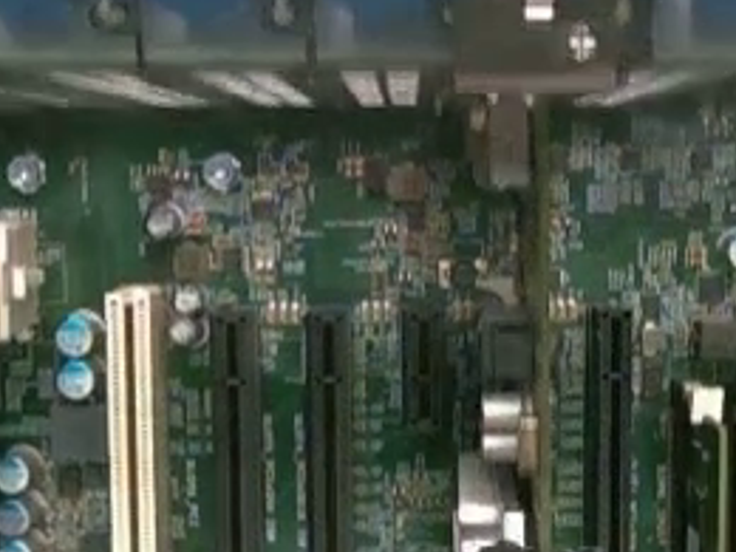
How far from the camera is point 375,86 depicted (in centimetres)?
17.8

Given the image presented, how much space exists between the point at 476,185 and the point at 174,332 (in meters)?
0.072

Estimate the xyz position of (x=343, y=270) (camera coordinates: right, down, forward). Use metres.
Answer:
(-0.005, -0.001, 0.247)

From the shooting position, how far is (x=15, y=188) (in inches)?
9.77

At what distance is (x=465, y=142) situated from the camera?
241 mm

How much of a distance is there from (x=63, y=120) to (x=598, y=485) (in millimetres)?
142

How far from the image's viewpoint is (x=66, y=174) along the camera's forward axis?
0.247 meters

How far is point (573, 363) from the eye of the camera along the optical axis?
0.805ft

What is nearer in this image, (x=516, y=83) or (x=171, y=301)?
(x=516, y=83)

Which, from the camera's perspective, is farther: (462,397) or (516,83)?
(462,397)

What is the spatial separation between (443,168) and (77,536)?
114 mm

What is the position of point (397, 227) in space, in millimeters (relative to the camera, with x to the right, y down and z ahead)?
(7, -11, 246)

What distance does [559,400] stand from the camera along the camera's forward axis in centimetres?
24.6

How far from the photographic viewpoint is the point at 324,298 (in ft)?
0.812

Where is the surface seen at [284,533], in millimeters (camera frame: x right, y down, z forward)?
(-18, 57, 252)

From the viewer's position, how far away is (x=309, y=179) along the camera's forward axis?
0.245 m

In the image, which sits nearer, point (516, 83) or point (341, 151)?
point (516, 83)

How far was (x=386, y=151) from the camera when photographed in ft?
0.802

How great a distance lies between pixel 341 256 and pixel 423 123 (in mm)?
34

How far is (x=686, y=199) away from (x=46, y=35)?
0.500ft

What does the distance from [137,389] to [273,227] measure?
0.045 m
